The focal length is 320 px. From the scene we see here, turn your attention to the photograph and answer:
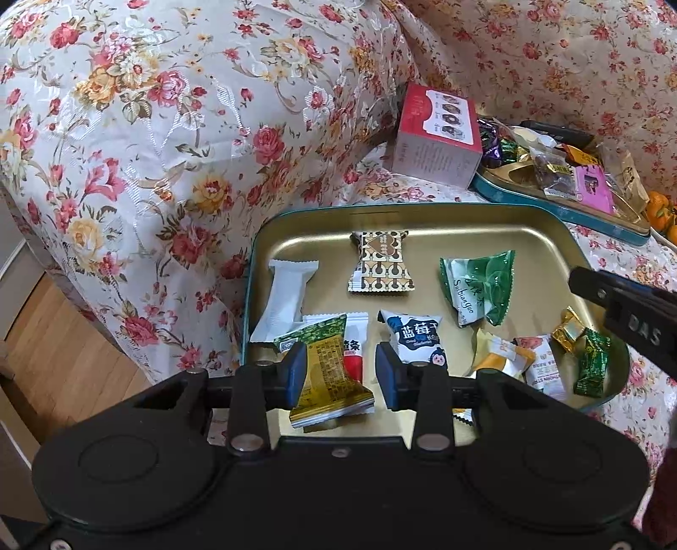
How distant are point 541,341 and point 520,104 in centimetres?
39.8

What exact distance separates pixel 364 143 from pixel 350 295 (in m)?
0.198

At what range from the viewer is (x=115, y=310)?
146 millimetres

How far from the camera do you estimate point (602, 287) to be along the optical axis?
0.413 ft

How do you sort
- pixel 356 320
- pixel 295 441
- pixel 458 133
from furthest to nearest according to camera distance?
1. pixel 458 133
2. pixel 356 320
3. pixel 295 441

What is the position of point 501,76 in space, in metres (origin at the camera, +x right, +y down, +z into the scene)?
(0.246, -0.306, 0.369)

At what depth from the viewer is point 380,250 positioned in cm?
26.3

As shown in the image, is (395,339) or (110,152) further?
(395,339)

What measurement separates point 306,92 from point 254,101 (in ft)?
0.159

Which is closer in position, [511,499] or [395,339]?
[511,499]

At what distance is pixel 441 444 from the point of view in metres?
0.058

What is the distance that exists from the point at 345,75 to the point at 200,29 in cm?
13.3

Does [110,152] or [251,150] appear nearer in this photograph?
[110,152]

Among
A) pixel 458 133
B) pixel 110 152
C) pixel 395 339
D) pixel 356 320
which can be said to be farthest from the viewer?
pixel 458 133

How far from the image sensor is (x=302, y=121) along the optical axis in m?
0.207

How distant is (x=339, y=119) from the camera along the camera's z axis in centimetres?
25.5

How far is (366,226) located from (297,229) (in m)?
0.065

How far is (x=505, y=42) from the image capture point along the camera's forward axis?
0.300 metres

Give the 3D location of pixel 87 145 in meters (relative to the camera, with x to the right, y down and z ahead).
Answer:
(-0.137, -0.070, 0.117)

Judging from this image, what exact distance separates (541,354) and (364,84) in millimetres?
296

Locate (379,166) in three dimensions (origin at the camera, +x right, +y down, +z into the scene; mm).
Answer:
(47, -135, 373)

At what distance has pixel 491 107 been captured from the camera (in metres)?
0.417

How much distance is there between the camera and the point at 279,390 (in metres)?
0.095
